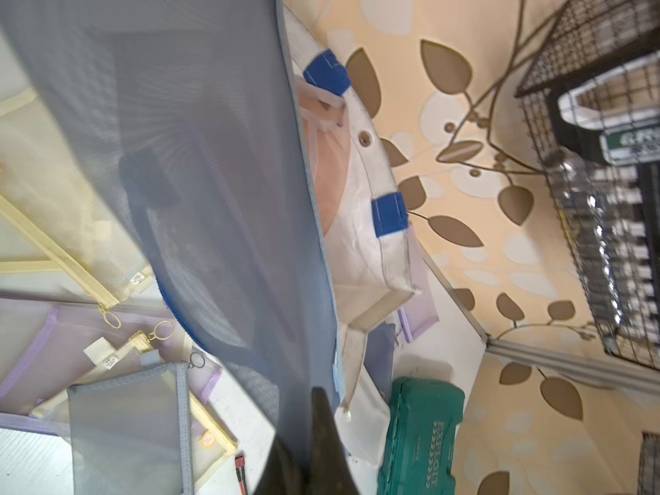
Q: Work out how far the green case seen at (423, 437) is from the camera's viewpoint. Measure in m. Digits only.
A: 0.564
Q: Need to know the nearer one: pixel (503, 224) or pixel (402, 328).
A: pixel (503, 224)
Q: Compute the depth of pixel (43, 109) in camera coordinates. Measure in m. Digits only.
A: 0.296
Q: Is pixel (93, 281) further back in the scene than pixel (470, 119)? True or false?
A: False.
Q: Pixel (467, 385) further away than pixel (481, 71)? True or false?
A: True.
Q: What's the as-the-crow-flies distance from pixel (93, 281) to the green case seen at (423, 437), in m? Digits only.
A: 0.615
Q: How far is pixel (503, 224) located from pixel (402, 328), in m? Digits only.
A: 0.270
